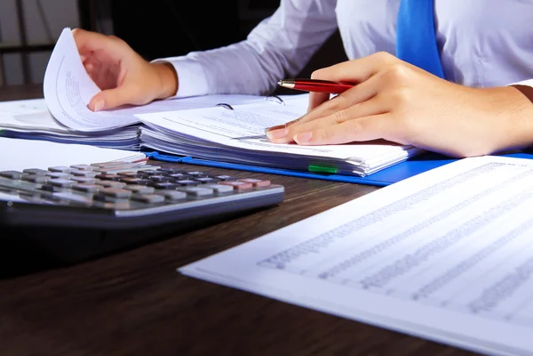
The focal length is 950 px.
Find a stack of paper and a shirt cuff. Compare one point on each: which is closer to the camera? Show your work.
Stack of paper: at (254, 142), depth ~ 65.6 cm
Shirt cuff: at (187, 76), depth ~ 94.9 cm
Compare the depths: 65.6 < 94.9
Closer to the camera: stack of paper
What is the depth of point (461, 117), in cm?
65.4
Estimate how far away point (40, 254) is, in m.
0.467
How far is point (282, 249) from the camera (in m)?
0.477
